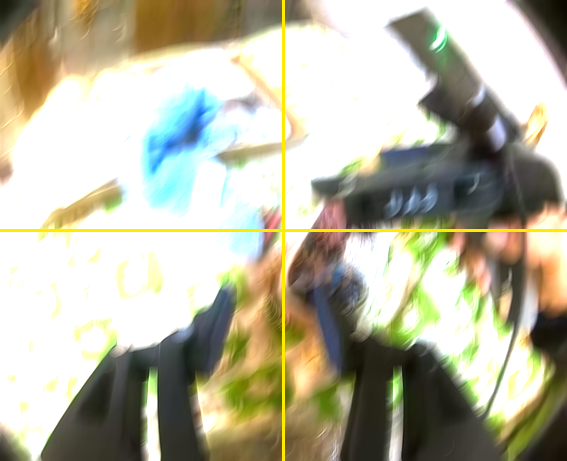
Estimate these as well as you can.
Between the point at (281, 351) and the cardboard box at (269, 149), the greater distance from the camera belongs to the cardboard box at (269, 149).
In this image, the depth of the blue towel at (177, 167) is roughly 12.6 cm.
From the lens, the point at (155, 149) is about 12.3 cm away.
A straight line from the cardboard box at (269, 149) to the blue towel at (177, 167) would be 8.2 cm long.
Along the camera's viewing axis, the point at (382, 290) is 13.8 cm out.
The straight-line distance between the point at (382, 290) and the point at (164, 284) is 14.7 cm.
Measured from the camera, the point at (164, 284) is 12.0 cm away.
